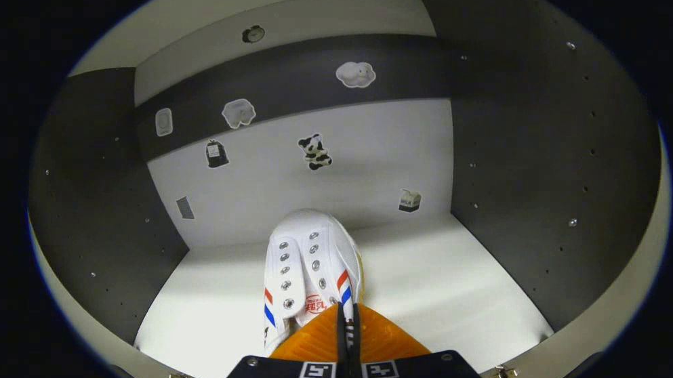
the surface at (200, 133) vs the white shoe seen at (310, 271), which is further away
Tell me briefly. Answer: Farther: the surface at (200, 133)
Find the depth of the surface at (431, 212). Tell me briefly. Answer: Roughly 34.9cm.
Range to the surface at (250, 110)? Tell me briefly. Answer: Looks like 26.7cm.
What's the depth to the surface at (343, 92)? Answer in a sentence. Answer: The camera is 26.2cm from the surface at (343, 92).
